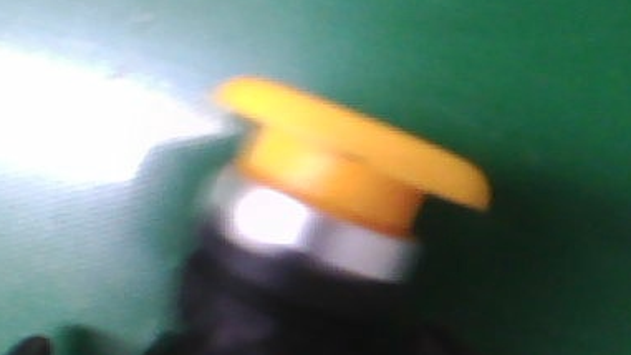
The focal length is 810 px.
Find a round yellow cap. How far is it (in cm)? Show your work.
Position in the image: (365, 171)
Opposite edges: (325, 212), (365, 117)
Span in pixels = √((365 - 325)² + (212 - 117)²) = 103 px
True span ≈ 1.2 cm
Depth = focal length · true span / span in pixels = 810 · 1.2 / 103 = 9.4 cm
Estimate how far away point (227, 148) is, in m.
0.132
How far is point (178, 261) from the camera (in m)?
0.132
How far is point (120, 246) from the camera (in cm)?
13.3
